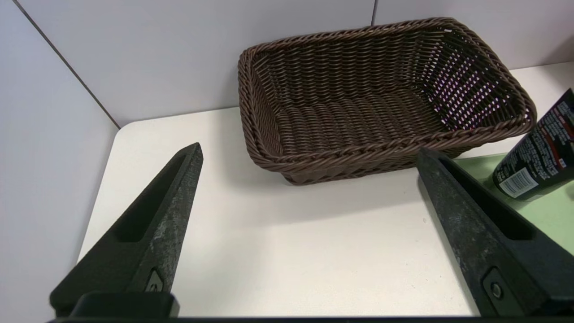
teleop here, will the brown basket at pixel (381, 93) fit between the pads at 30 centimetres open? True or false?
true

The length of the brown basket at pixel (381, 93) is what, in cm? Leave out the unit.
29.8

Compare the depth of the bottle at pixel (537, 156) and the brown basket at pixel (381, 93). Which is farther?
brown basket

